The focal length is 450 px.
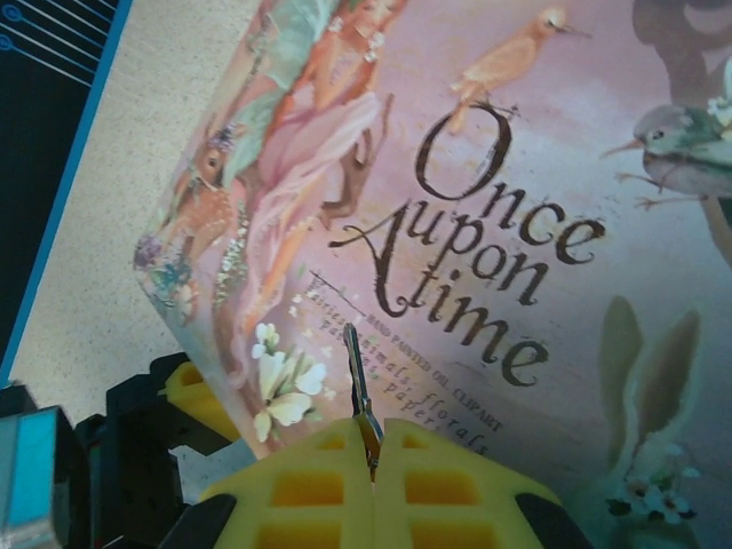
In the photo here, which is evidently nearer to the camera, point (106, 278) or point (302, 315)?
point (302, 315)

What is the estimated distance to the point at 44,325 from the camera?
1.655 ft

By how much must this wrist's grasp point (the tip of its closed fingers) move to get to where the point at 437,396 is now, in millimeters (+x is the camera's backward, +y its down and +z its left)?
(-14, -7, -15)

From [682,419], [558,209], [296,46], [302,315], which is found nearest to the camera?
[682,419]

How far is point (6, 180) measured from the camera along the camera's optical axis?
0.56 m

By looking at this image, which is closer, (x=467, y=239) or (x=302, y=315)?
(x=467, y=239)

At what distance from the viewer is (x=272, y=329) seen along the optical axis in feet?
0.48

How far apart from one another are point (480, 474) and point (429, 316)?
0.160 feet

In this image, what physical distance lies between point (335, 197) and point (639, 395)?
0.10 metres

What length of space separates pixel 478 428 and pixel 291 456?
4.5cm

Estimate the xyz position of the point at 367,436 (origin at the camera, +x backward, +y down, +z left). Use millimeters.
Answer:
(-83, 29, 0)

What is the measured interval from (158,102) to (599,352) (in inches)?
18.88

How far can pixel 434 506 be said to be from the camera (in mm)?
61

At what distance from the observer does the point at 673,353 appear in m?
0.08

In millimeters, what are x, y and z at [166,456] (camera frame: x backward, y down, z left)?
(-216, 86, 98)

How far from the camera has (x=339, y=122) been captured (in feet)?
0.48

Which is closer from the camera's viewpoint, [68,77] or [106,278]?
[106,278]

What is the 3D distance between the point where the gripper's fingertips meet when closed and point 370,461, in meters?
0.02

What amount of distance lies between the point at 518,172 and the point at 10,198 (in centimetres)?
68.4

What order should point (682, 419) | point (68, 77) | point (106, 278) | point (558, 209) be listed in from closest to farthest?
point (682, 419) → point (558, 209) → point (106, 278) → point (68, 77)

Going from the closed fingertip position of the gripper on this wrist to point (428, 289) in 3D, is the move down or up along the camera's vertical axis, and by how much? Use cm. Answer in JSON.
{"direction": "up", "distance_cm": 3.2}

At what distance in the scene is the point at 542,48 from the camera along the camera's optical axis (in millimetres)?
109

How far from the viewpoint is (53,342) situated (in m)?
0.48

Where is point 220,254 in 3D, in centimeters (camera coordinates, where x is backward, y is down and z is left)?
(-17.3, -1.0, 5.7)

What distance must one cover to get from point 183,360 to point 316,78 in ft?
0.47

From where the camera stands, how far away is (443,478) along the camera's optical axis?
2.81 inches

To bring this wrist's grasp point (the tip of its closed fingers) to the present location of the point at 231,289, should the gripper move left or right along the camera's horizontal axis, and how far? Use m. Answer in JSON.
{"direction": "left", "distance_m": 0.051}
